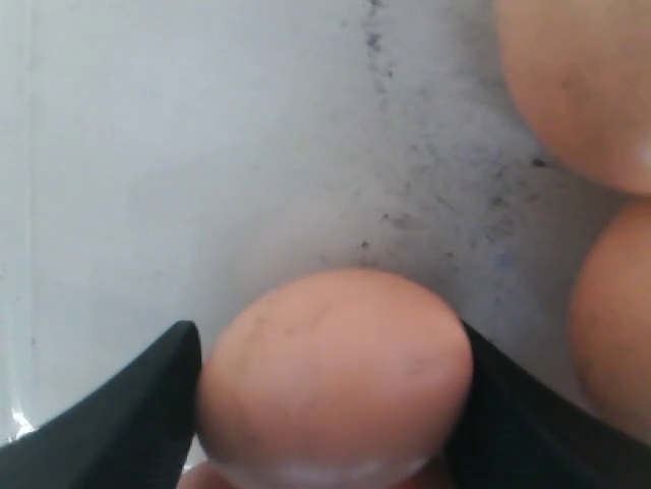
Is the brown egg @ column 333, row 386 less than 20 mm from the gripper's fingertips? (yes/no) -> No
